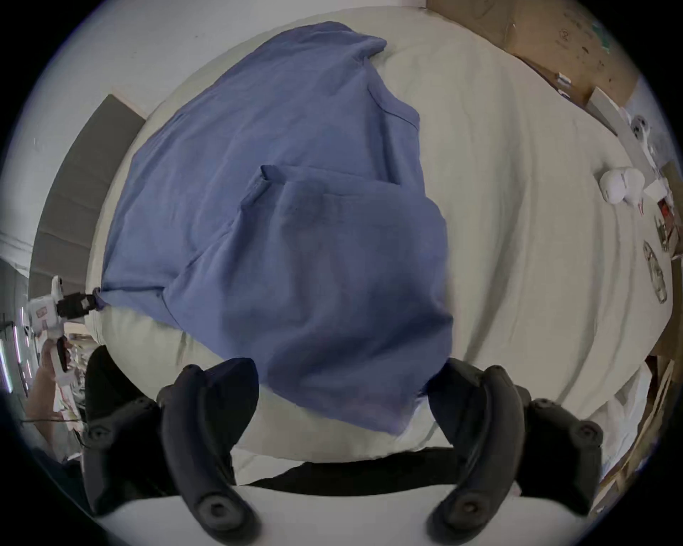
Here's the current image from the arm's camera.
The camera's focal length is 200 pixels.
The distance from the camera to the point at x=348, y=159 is 13 cm.
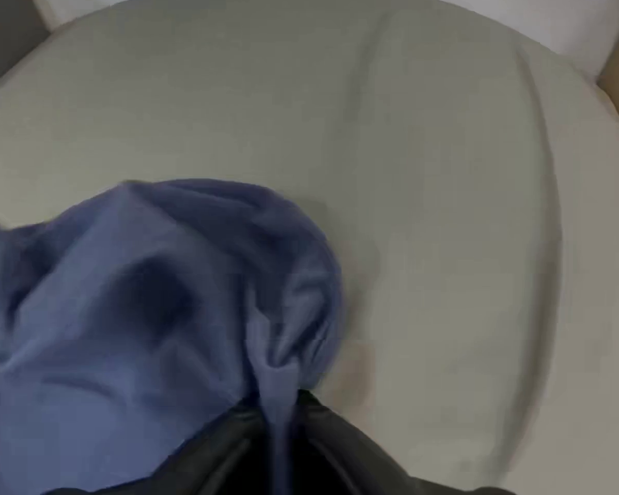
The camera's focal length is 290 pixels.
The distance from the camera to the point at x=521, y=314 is 13 cm.
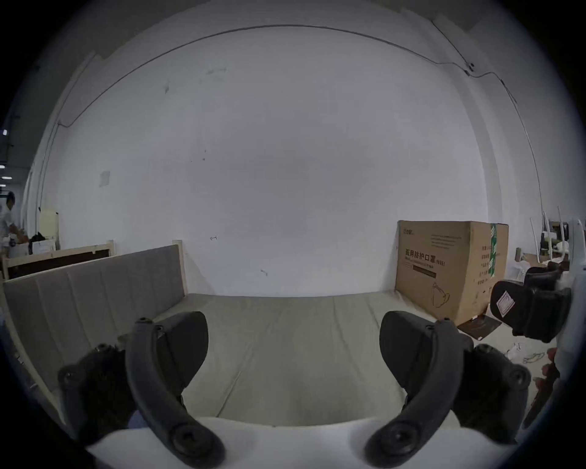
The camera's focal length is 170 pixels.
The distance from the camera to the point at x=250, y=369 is 44 cm.
